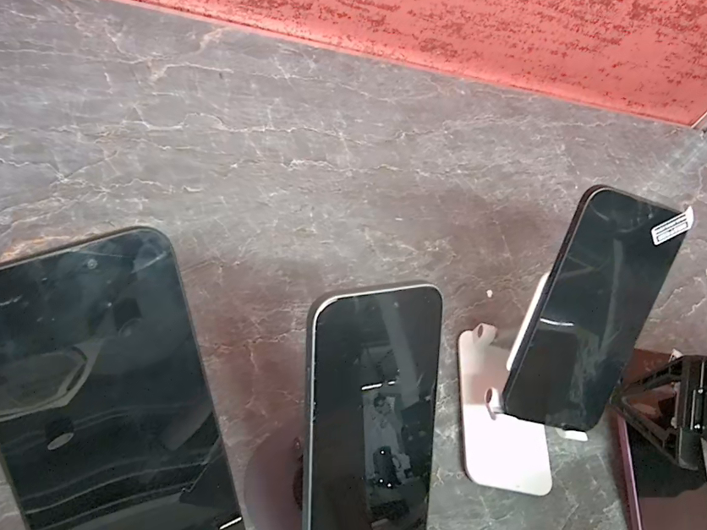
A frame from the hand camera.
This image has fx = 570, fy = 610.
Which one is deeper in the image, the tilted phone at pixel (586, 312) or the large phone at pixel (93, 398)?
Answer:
tilted phone
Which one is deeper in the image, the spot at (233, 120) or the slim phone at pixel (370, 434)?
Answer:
spot at (233, 120)
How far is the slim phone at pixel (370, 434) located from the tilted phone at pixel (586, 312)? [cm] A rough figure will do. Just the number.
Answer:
16
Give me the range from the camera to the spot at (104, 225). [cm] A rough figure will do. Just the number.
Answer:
40
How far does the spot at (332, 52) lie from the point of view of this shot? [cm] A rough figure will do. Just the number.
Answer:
60
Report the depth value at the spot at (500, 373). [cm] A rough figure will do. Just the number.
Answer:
43
